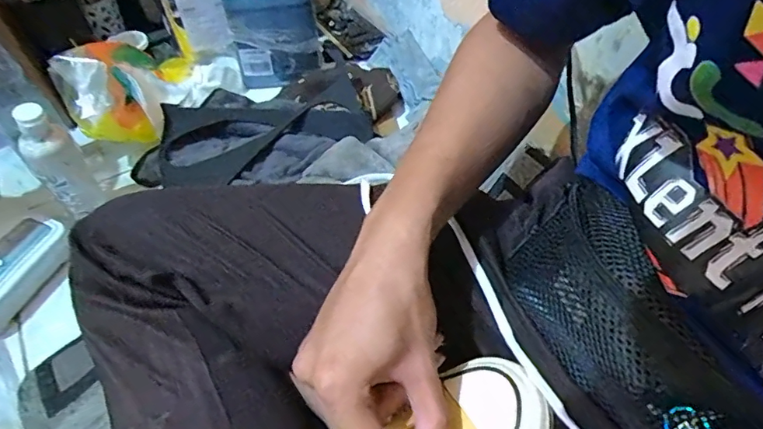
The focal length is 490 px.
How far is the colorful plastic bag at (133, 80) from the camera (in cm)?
69.1
